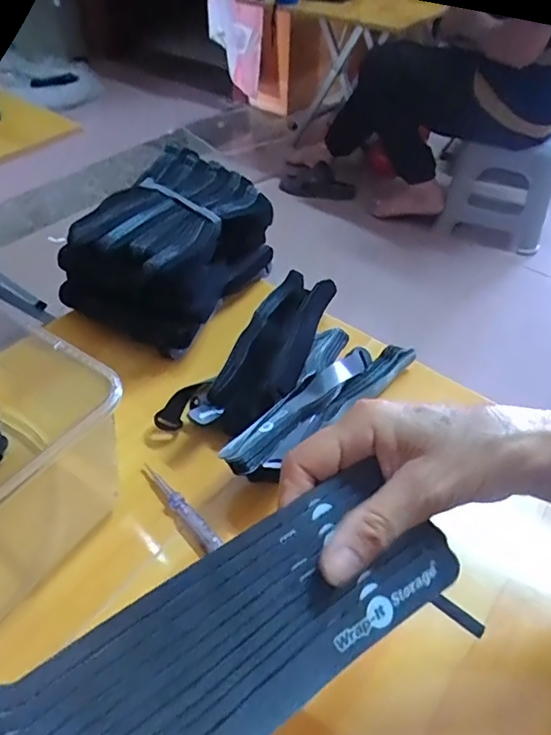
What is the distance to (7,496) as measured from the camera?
1.511ft

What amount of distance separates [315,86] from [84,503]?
102.81 inches

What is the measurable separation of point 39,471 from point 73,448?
0.114 ft

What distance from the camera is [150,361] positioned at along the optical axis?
0.556m

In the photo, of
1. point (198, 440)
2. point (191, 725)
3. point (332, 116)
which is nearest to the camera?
point (191, 725)

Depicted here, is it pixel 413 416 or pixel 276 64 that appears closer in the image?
pixel 413 416

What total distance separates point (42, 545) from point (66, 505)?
35 millimetres

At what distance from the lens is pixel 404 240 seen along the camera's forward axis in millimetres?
1538

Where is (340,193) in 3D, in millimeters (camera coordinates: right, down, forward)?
(202, -536, 1632)

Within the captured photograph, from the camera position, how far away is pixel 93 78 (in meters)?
2.393

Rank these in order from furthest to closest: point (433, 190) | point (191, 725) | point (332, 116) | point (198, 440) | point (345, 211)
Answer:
point (332, 116) → point (345, 211) → point (433, 190) → point (198, 440) → point (191, 725)

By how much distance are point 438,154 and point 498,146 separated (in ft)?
1.096

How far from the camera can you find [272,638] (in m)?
0.220

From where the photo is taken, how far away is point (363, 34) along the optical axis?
1.858 metres

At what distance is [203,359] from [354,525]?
367 mm

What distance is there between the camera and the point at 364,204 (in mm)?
1586

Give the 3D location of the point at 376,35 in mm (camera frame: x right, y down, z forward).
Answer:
(405, -1324, 2112)

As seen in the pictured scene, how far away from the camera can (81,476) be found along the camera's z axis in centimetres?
46.4

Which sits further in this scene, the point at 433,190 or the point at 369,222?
the point at 369,222

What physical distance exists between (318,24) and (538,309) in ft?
4.439

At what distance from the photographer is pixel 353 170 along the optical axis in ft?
4.900

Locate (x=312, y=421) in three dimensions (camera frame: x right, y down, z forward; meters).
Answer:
(0.033, 0.048, 0.471)

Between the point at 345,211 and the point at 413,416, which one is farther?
the point at 345,211
